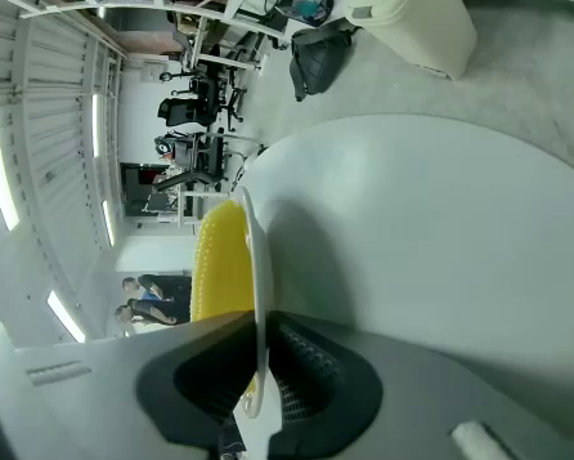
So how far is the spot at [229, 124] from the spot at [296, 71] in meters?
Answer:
1.70 metres
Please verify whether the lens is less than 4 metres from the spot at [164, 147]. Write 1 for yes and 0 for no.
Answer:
1
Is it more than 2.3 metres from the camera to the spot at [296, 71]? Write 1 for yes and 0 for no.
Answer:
0
